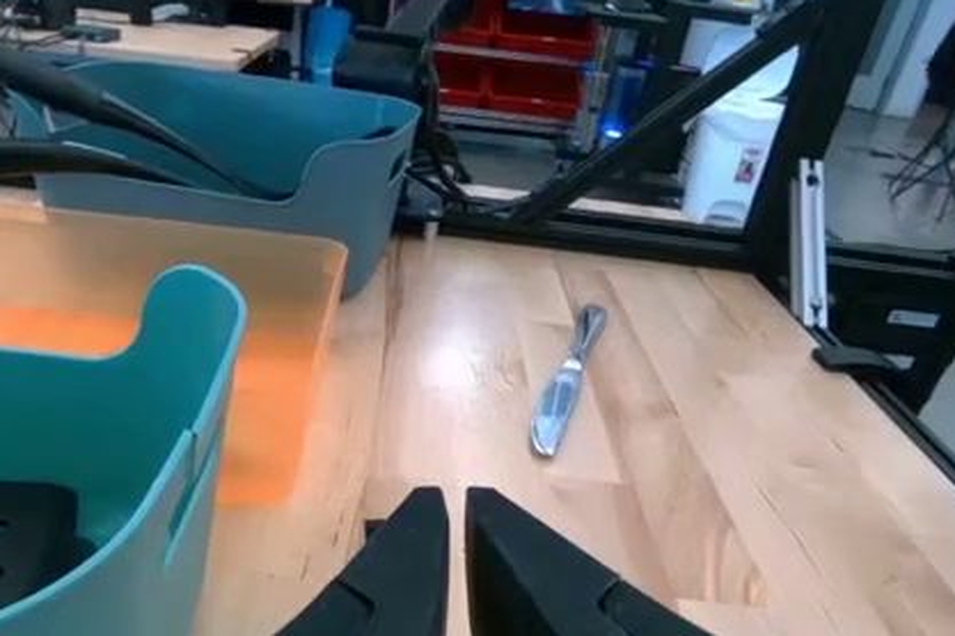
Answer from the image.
Q1. how far from the knife located at 564,387 are the gripper tips right now
(Unit: inches) No need to be exact. Digits only.
A1. 14

